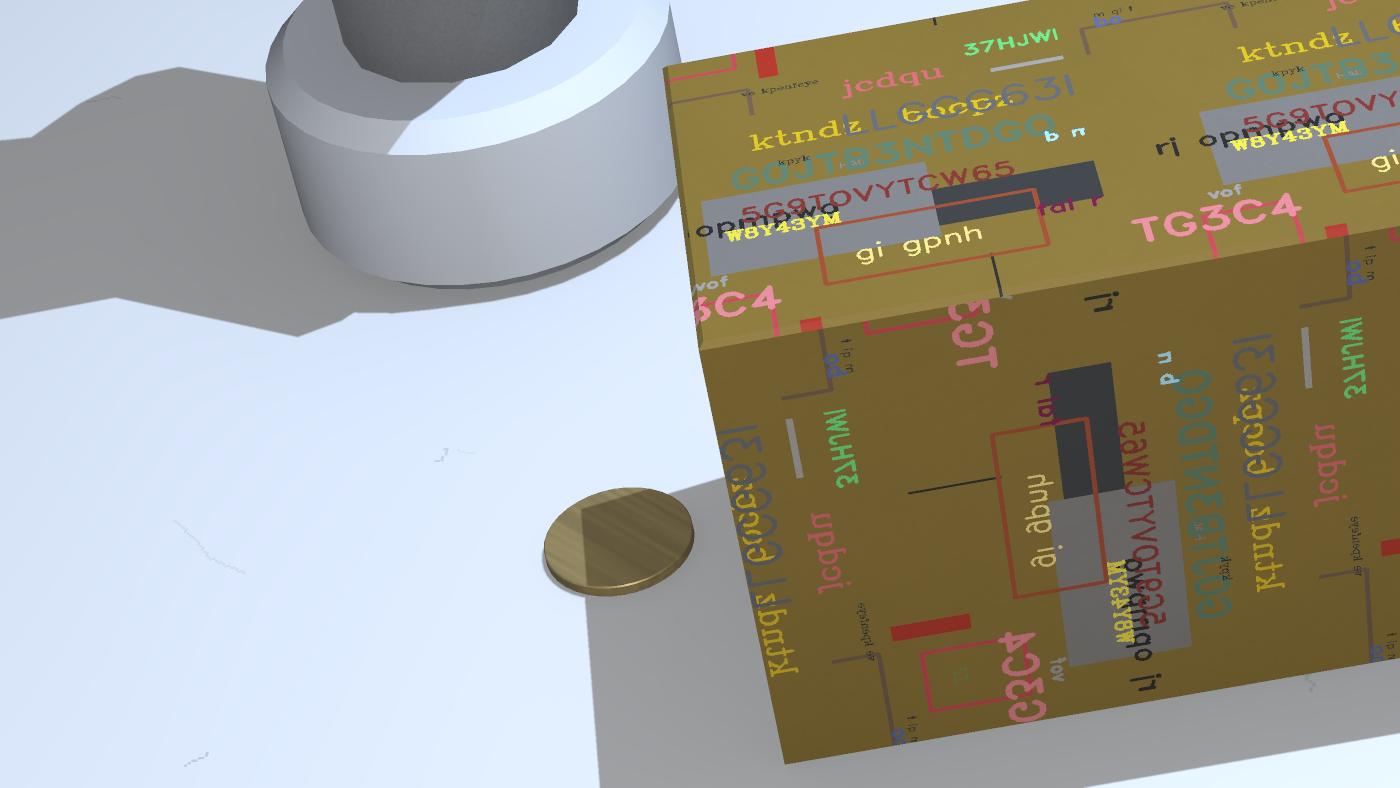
how far between point (783, 680) and the coin @ (619, 541)
0.059 m

How far does point (1243, 204) lie from the point of view of this shot?
0.455 m

Camera distance of the coin @ (619, 541)?
0.539 m

Compute the depth of point (839, 188) in camera coordinates.
0.472 m

Less than 1 m from the camera: is that where point (322, 214) is?
Yep

How far back from the lens is point (156, 278)?
0.616 m

What's the z-distance of point (542, 728) from the camera?
0.512 m

How far into the scene is point (783, 680), counting from the camera?
0.487 m

